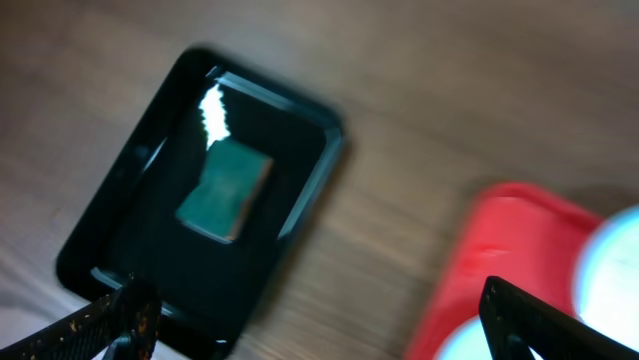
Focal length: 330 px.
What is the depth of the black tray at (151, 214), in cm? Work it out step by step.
Actual size ~ 20.0 cm
Edge pixels: (119, 153), (287, 249)
Size in pixels = sqrt((287 - 119)**2 + (249 - 153)**2) = 193 px
Distance from the camera = focal length * actual size / size in pixels = 330 * 20.0 / 193 = 34.2 cm
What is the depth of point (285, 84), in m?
0.375
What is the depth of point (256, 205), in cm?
34.7
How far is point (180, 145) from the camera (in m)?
0.357
